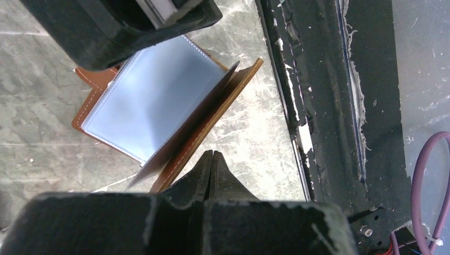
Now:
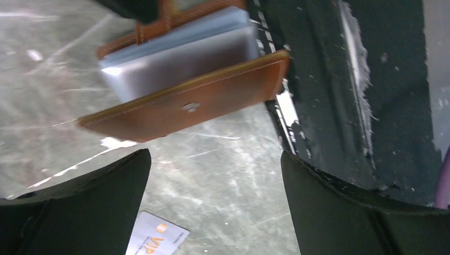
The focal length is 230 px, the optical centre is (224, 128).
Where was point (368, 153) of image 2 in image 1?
[362, 178]
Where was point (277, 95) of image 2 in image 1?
[299, 127]
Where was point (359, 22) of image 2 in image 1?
[360, 75]
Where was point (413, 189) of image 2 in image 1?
[393, 211]
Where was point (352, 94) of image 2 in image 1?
[352, 129]
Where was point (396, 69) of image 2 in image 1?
[382, 112]
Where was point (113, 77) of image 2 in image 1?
moved
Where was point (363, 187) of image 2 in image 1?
[358, 209]
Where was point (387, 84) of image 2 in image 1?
[376, 122]
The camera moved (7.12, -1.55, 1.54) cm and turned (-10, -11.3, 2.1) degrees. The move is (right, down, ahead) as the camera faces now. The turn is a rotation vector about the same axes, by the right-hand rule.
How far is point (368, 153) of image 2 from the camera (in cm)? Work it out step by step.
Same point in image 1: (362, 178)
Lens distortion: small
With the camera's turn undone = (362, 178) rotated by (10, 11.3, -2.1) degrees = (430, 135)
Parallax in x = 430 - 368 = 62 px
Pixels from centre = 430 - 224 = 206 px
Depth = (focal length * move right - pixels from centre * move ahead) / parallax = (230 * 7.12 - 206 * 1.54) / 62 = (1637.6 - 317.24) / 62 = 1320.36 / 62 = 21.3 cm
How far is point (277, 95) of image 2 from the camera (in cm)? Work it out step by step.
Same point in image 1: (299, 127)
Lens distortion: small
With the camera's turn undone = (299, 127) rotated by (10, 11.3, -2.1) degrees = (355, 80)
Parallax in x = 355 - 277 = 78 px
Pixels from centre = 355 - 224 = 131 px
Depth = (focal length * move right - pixels from centre * move ahead) / parallax = (230 * 7.12 - 131 * 1.54) / 78 = (1637.6 - 201.74) / 78 = 1435.86 / 78 = 18.4 cm
